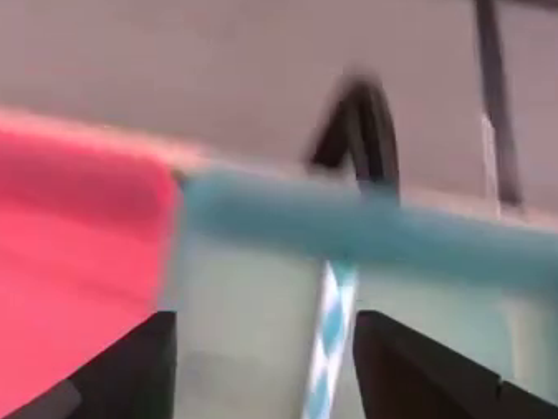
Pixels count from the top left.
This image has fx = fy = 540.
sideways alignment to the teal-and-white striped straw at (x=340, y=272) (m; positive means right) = 0.05
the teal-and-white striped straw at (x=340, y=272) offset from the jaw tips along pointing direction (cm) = 15
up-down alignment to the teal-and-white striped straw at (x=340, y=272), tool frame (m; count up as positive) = -0.05
